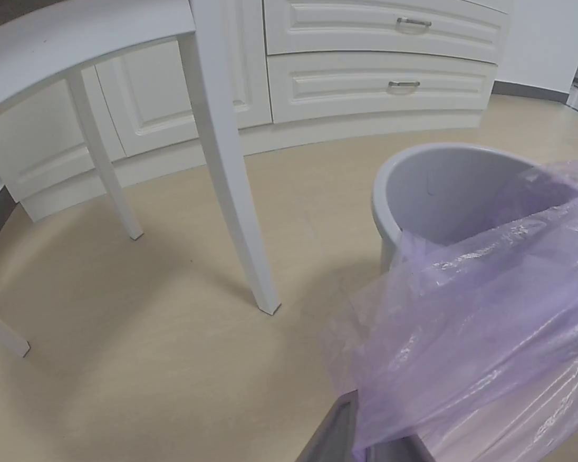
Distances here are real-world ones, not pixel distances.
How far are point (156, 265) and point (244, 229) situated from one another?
1.009ft

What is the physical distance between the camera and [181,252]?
523 mm

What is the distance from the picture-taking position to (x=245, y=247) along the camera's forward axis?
12.01 inches

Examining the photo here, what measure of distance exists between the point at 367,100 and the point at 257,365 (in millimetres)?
744

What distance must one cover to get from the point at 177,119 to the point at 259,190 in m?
0.292

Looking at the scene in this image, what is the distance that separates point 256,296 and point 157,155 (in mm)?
559

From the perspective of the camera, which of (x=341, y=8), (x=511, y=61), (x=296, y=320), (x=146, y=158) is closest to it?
(x=296, y=320)

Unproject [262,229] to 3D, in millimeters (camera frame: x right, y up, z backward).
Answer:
(-51, 3, -545)

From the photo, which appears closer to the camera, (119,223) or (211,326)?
(211,326)

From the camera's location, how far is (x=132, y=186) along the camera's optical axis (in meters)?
0.758

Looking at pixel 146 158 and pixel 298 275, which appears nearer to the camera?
pixel 298 275

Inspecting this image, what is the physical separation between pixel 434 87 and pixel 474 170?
686 mm

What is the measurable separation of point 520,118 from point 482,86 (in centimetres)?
51.5

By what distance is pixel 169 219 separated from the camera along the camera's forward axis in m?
0.615

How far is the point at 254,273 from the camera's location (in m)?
0.333

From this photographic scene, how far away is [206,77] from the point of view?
0.634 feet

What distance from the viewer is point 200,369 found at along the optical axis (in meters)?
0.345

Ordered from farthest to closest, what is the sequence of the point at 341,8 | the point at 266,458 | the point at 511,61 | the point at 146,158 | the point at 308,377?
1. the point at 511,61
2. the point at 146,158
3. the point at 341,8
4. the point at 308,377
5. the point at 266,458

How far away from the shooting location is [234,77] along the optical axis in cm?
64.9

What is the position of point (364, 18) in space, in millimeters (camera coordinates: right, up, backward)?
(157, 548, -586)

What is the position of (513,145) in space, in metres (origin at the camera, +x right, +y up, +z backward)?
(0.799, 0.344, -0.762)

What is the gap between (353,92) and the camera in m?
0.725

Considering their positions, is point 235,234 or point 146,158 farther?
point 146,158
